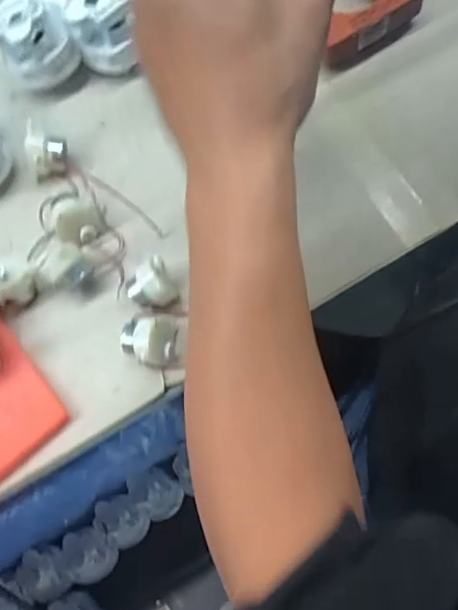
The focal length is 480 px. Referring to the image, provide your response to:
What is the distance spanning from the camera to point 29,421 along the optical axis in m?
0.331

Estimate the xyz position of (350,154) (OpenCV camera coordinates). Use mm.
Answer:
(102, -119, 401)

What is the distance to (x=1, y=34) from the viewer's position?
0.400 metres

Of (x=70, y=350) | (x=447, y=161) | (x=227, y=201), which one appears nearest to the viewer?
(x=227, y=201)

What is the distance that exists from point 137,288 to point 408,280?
197mm

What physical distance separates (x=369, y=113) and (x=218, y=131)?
23.8 cm

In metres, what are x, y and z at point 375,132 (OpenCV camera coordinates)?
(0.123, -0.139, 0.406)

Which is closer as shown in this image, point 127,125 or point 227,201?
point 227,201

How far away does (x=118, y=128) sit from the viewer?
41.6 cm

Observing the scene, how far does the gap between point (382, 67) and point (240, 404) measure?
334mm

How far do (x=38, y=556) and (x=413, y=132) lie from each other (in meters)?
0.644

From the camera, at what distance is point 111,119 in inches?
16.58

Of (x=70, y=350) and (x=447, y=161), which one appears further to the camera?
(x=447, y=161)

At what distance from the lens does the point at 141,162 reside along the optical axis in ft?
1.320

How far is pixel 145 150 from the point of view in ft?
1.321

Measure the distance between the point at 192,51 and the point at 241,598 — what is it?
0.230 metres

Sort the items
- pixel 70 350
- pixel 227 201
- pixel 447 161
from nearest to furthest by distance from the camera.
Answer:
pixel 227 201, pixel 70 350, pixel 447 161

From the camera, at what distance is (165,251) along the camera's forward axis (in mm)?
381

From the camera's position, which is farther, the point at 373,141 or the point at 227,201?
the point at 373,141

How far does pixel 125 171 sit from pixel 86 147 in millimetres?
37

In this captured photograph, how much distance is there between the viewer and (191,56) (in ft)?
0.706

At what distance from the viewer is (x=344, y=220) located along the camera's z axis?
1.252 feet

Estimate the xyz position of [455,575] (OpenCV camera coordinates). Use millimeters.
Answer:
(81, 97, 151)
